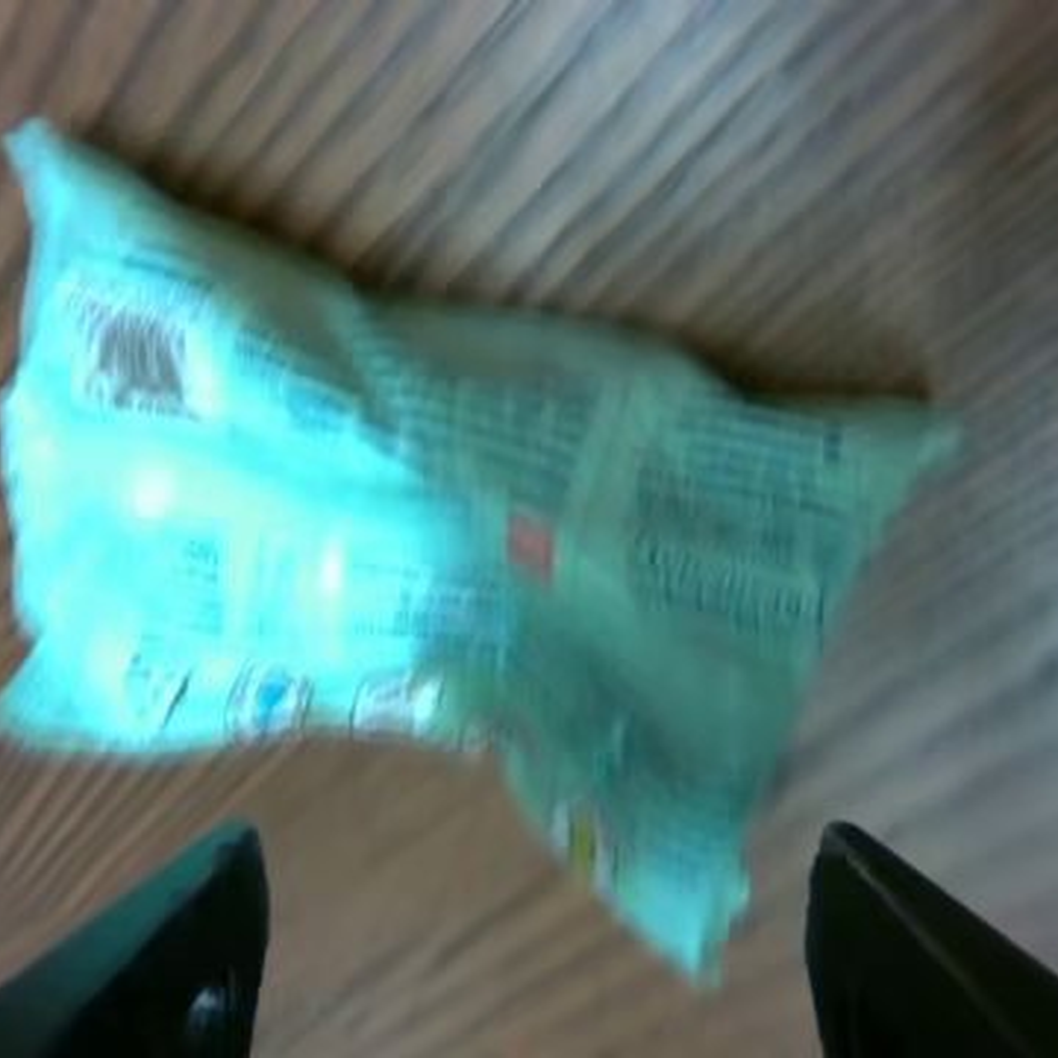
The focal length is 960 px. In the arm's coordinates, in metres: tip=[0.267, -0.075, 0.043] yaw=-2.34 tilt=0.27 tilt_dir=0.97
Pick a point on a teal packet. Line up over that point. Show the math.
Teal packet: at (424, 559)
Where the gripper would land: (611, 651)
Error right in the picture ≈ -0.023 m
Error up in the picture ≈ 0.015 m
Picture right, in the arm's axes = (cos(yaw), sin(yaw)) = (cos(-2.34), sin(-2.34)) = (-0.696, -0.718)
Picture up, in the arm's axes = (-sin(yaw), cos(yaw)) = (0.718, -0.696)
Move = error right × picture right + error up × picture up = -0.023 × (-0.696, -0.718) + 0.015 × (0.718, -0.696) = (0.027, 0.006) m
Goal = tip + move = (0.267, -0.075) + (0.027, 0.006) = (0.294, -0.069) m
Distance to move = √(0.027² + 0.006²) = 0.028 m
Lined up before the move (within 0.02 m)? 0.028 ≥ 0.02, so no
